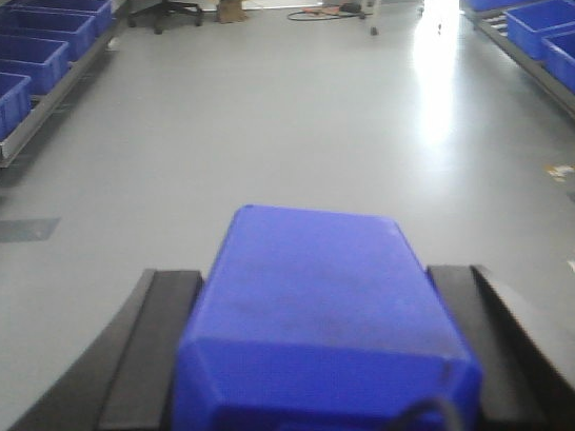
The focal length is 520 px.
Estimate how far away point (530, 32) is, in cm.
251.7
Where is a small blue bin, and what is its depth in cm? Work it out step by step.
Location: (537, 20)
Opposite edges: (512, 42), (573, 2)
Apparent size = sqrt((573 - 512)**2 + (42 - 2)**2) = 73 px
True size ~ 37.2 cm
Distance from the camera = focal length * true size / apparent size = 520 * 37.2 / 73 = 265.0 cm
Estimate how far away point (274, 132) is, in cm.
252.6
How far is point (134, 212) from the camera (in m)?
2.000
